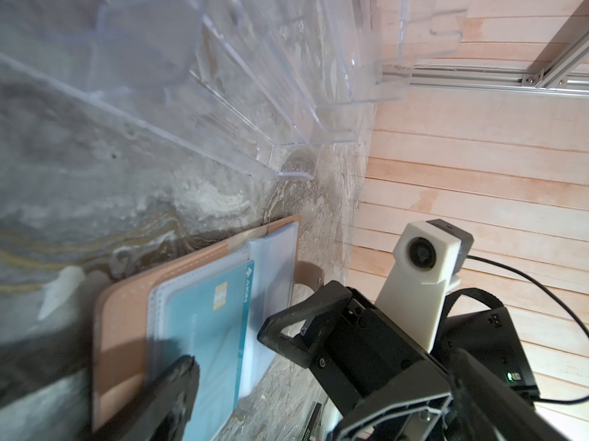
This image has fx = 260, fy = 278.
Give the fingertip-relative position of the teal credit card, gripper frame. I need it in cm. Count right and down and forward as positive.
-5.0, -0.6, +1.9

